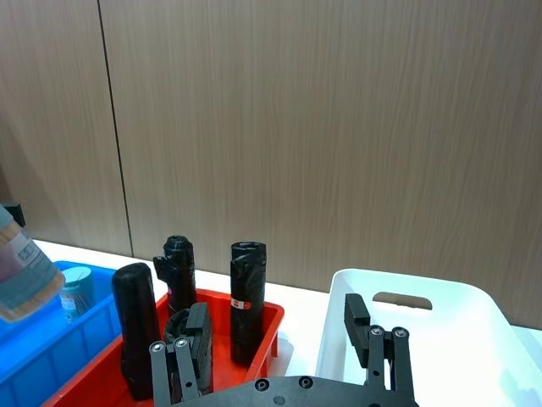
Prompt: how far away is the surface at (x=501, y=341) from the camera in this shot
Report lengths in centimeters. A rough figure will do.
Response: around 37 cm

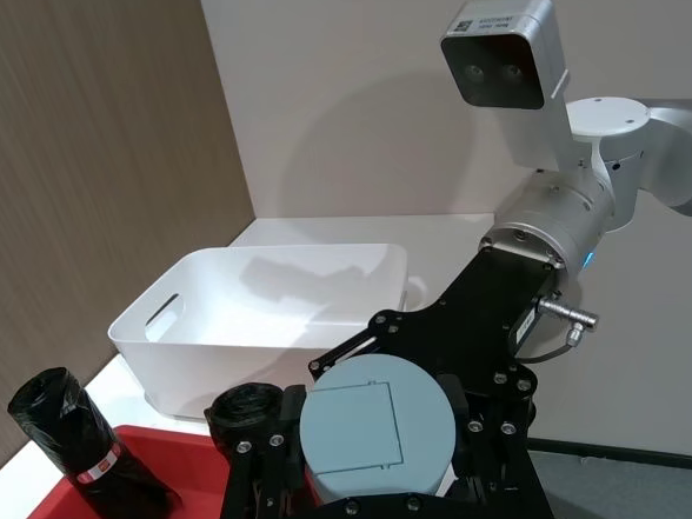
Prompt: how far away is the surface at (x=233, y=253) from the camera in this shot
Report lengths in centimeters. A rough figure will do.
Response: around 61 cm

